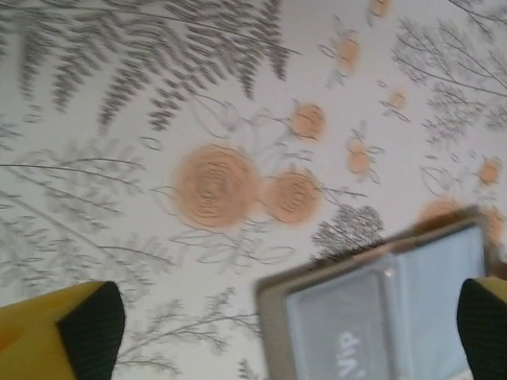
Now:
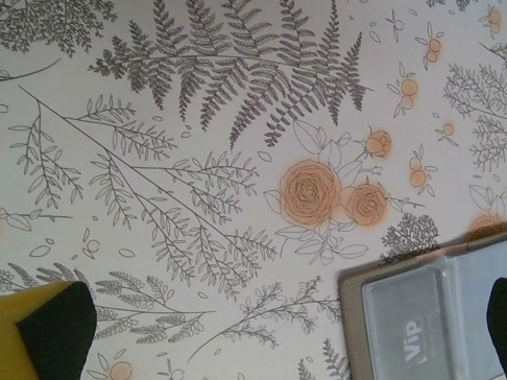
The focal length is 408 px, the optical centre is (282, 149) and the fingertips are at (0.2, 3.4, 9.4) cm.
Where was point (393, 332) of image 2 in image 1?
[324, 347]
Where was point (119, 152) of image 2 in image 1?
out of view
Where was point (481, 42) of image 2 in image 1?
out of view
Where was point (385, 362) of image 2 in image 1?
out of view
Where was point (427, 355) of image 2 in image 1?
[365, 368]
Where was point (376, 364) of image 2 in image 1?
out of view
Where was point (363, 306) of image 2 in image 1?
[287, 320]
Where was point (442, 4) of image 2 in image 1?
out of view
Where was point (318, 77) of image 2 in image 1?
[224, 37]
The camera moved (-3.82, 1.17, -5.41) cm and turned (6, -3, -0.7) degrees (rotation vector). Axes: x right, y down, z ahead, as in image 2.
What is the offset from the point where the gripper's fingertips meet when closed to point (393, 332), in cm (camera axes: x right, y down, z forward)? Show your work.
Same point in image 1: (324, 347)
Lens distortion: small
Without the rotation = (324, 347) rotated by (-6, 3, 0.7) degrees = (346, 405)
Parallax in y = 405 - 332 = 73 px
Pixels from centre = 405 - 149 = 256 px
Depth = (focal length · move down - pixels from centre · move ahead) / parallax = (408 · 1.17 - 256 · (-5.41)) / 73 = (477.36 - (-1384.96)) / 73 = 1862.32 / 73 = 25.5 cm
Right of the camera = (x - centre x) · depth / focal length = (393 - 282) · 25.5 / 408 = 6.9 cm
Down from the camera = (y - centre y) · depth / focal length = (332 - 149) · 25.5 / 408 = 11.4 cm
Offset = (right, down, depth) - fingertips = (6.9, 11.4, 25.5) - (0.2, 3.4, 9.4) = (6.7, 8.0, 16.1) cm
Would closing now pinch that exact spot? no
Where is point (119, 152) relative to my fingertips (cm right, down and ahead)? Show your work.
Same point in image 1: out of view, so can't triangulate
Estimated depth ≈ 20.8 cm
Right of the camera = (x - centre x) · depth / focal length = (119 - 282) · 20.8 / 408 = -8.3 cm
Down from the camera = (y - centre y) · depth / focal length = (152 - 149) · 20.8 / 408 = 0.2 cm
Offset = (right, down, depth) - fingertips = (-8.3, 0.2, 20.8) - (0.2, 3.4, 9.4) = (-8.5, -3.2, 11.4) cm
Would closing now pinch that exact spot? no
